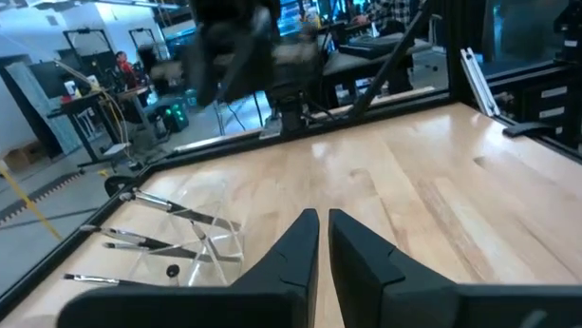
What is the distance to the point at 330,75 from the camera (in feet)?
3.428

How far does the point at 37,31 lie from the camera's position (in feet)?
13.364

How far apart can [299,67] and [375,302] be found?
10.69 inches

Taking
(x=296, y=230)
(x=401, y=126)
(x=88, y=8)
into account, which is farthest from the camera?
(x=88, y=8)

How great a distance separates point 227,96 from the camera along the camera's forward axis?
10.43 inches

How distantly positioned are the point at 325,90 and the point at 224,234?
0.749 metres

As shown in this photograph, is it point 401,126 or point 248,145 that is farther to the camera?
point 248,145

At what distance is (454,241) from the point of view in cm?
30.4

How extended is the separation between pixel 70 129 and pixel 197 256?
5.022 metres

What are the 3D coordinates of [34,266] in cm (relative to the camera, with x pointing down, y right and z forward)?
(15.2, -38.0, 44.8)

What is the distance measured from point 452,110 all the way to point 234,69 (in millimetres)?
510

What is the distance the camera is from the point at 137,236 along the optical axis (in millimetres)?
283

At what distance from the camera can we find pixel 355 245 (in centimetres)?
7.6

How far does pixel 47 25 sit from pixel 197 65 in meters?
5.334

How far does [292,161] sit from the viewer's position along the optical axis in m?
0.602

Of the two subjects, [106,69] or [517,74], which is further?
[106,69]

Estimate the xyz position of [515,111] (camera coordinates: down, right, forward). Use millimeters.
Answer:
(-111, 474, 647)

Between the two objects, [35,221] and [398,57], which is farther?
[35,221]

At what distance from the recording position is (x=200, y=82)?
26.7 cm

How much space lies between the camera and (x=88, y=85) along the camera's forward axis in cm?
414.1

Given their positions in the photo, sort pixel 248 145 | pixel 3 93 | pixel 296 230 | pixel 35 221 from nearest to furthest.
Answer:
pixel 296 230 < pixel 248 145 < pixel 35 221 < pixel 3 93

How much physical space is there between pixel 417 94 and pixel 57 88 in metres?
4.703

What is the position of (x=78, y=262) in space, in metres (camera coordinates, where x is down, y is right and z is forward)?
(0.150, -0.324, 0.462)
